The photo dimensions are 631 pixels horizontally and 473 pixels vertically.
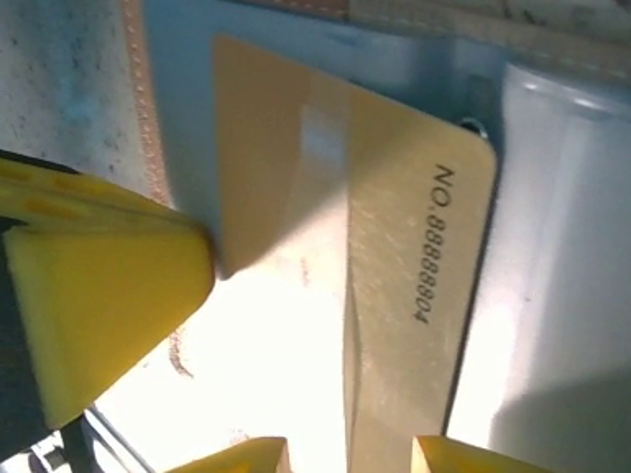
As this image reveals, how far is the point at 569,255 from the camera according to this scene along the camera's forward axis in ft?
0.26

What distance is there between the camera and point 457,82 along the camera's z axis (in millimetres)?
80

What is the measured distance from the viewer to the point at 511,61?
0.07 metres

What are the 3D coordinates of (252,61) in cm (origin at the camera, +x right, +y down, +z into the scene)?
(-1.0, -2.9, 10.7)

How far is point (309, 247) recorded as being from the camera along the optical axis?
11.4 cm

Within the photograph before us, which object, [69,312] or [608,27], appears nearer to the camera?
[608,27]

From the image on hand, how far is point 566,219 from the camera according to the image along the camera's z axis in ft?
0.25

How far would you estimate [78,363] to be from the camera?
0.11 metres

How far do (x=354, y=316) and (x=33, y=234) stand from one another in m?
0.05

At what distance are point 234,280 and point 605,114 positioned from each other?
3.46 inches

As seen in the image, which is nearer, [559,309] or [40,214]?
[559,309]

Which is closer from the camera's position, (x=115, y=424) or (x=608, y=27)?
(x=608, y=27)

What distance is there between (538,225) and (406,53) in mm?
28

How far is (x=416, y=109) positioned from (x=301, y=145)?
0.079 feet

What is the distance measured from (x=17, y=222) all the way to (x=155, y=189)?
58 millimetres

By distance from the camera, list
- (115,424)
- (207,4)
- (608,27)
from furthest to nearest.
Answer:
1. (115,424)
2. (207,4)
3. (608,27)

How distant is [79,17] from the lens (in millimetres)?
153

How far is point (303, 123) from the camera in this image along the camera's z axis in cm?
10.2

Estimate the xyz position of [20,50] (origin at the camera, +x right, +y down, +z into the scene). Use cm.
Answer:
(-8.5, -5.4, 18.6)

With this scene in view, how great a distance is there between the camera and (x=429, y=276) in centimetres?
9.5

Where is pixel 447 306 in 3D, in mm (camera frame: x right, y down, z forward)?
(20, 10, 95)

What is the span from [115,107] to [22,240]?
6.7 centimetres

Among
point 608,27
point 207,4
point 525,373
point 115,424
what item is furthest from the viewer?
point 115,424
